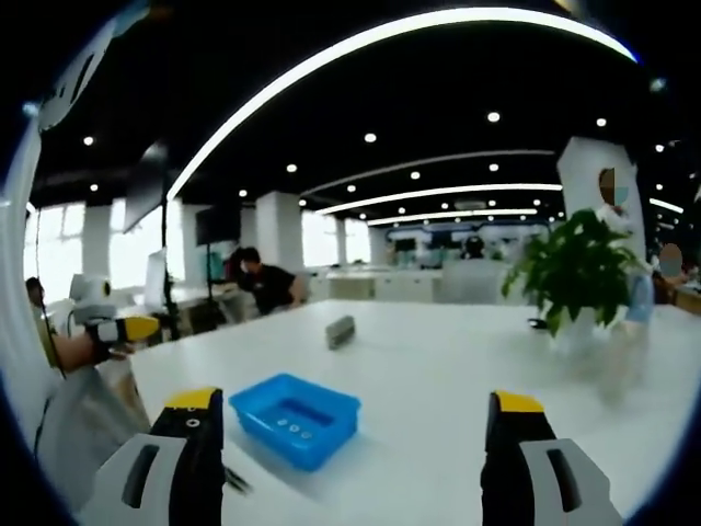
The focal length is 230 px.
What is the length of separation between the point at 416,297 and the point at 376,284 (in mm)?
576

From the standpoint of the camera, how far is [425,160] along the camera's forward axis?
3210mm

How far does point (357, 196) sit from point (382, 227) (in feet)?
3.179

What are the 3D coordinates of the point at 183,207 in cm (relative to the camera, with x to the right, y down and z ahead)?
(-308.2, -131.2, 322.0)

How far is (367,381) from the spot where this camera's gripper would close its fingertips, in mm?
344

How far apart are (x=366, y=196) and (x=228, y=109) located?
3.681 meters

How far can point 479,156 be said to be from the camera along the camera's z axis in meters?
3.003

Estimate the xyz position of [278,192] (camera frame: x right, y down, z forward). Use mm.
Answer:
(-1349, -1578, 3809)

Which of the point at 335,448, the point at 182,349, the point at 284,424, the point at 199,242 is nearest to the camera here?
the point at 335,448

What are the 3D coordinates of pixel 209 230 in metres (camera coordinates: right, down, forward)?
(-1.234, -0.424, 1.682)

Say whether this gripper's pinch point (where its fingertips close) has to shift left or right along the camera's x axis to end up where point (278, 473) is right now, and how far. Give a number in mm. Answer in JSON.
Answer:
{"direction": "left", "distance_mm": 95}

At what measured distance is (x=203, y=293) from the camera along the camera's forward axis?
6.798 ft

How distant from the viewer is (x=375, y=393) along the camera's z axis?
0.389 m

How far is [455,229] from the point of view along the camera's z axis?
16.021 ft

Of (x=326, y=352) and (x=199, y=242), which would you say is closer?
(x=326, y=352)

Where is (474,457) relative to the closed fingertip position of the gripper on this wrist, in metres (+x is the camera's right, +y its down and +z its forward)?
(0.146, 0.159, 0.071)

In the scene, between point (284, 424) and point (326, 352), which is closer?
point (284, 424)

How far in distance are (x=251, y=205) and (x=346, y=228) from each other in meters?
2.272

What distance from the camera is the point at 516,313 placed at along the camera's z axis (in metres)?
0.768

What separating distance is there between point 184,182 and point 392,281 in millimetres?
3342

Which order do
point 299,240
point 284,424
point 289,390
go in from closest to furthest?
1. point 284,424
2. point 289,390
3. point 299,240

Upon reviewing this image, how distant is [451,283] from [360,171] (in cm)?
290.3

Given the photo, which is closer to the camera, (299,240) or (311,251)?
(299,240)

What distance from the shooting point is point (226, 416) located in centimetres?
30.0

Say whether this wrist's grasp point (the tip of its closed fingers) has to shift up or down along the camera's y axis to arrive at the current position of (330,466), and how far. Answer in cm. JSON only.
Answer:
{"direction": "down", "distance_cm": 16.7}

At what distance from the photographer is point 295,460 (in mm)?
210

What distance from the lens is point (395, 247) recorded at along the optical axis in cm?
531.1
